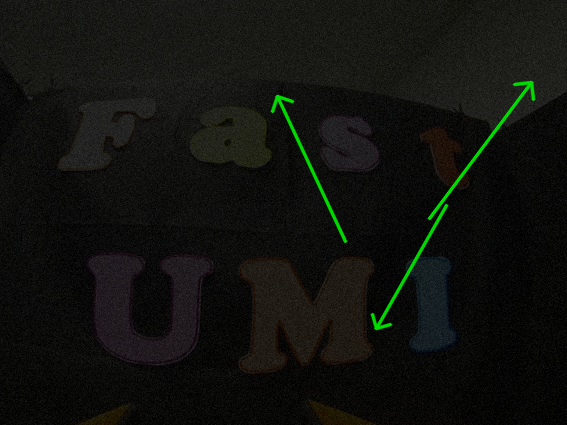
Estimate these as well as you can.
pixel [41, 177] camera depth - 28.6 in
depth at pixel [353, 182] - 34.1 in
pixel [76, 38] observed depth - 60.1 in
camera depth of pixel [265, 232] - 29.7 in
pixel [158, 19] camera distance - 61.5 in
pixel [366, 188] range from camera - 33.8 in
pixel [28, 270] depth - 23.1 in
